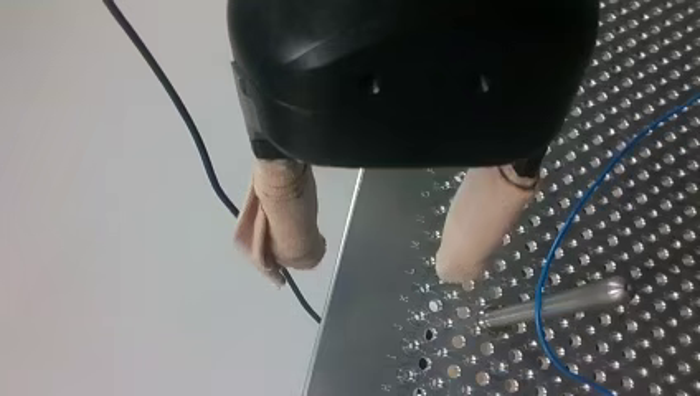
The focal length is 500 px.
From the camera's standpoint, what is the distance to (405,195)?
0.374 meters

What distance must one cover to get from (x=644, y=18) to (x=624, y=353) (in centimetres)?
29.1

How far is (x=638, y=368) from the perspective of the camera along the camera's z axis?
0.352m

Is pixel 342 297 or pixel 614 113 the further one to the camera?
pixel 614 113

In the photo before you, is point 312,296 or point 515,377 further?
point 312,296

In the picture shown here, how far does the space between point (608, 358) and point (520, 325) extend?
6.6cm

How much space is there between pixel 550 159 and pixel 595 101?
6.9 cm

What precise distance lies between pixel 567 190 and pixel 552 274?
68 millimetres

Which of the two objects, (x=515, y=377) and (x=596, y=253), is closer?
(x=515, y=377)

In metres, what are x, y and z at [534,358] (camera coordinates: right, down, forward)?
(0.123, 0.100, 0.347)

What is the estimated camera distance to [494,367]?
0.344m

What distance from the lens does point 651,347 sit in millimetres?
357

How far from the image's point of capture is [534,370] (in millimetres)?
345

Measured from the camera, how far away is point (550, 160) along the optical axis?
1.284 ft

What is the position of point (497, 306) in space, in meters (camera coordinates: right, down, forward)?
(0.100, 0.065, 0.354)

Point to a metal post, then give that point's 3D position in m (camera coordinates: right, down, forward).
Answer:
(562, 302), at (0.099, 0.043, 0.241)

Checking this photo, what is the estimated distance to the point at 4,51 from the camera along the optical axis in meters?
0.472

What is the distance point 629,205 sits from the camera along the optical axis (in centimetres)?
38.9
